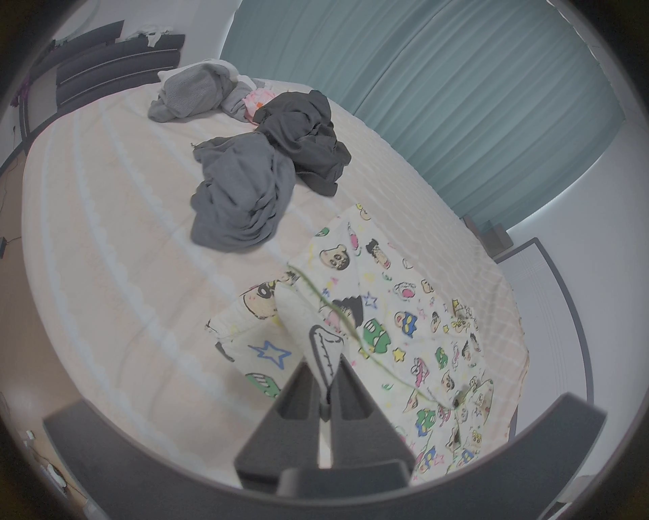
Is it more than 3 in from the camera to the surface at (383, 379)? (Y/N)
Y.
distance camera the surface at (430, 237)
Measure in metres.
0.519 m.
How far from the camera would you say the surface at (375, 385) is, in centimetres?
18.6 cm.
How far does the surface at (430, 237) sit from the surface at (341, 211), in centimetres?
36.9 cm.
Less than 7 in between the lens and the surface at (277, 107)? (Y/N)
N.
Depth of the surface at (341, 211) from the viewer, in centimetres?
32.9 cm.
